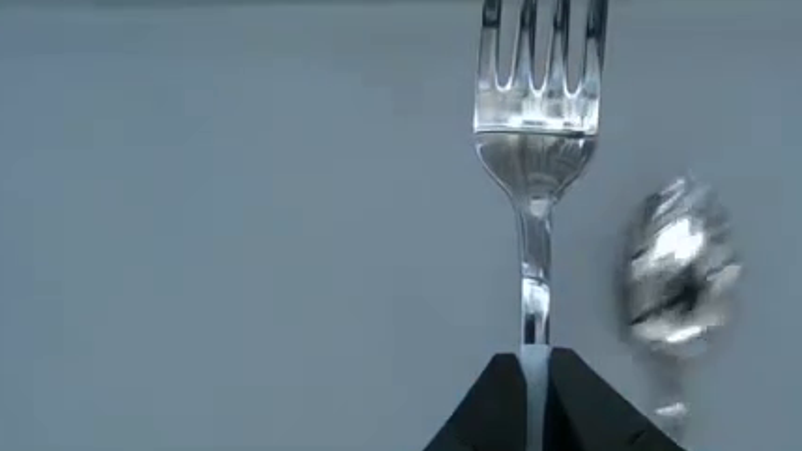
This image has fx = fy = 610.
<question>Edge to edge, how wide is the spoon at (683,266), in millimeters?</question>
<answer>about 34 mm</answer>
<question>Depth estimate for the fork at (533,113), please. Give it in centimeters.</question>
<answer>about 11.2 cm</answer>
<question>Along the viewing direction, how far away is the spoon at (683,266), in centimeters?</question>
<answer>about 18.9 cm</answer>
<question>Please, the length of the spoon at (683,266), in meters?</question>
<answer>about 0.057 m</answer>
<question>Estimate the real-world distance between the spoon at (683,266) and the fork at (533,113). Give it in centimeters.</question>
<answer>about 9.9 cm</answer>
